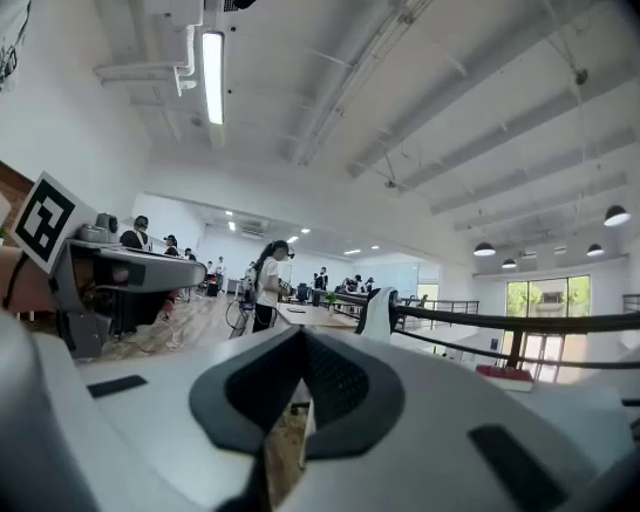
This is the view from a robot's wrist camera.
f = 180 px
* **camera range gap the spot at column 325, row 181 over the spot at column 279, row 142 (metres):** 0.79
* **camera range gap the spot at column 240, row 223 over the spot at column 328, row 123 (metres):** 3.05
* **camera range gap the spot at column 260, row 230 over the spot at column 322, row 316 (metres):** 3.43
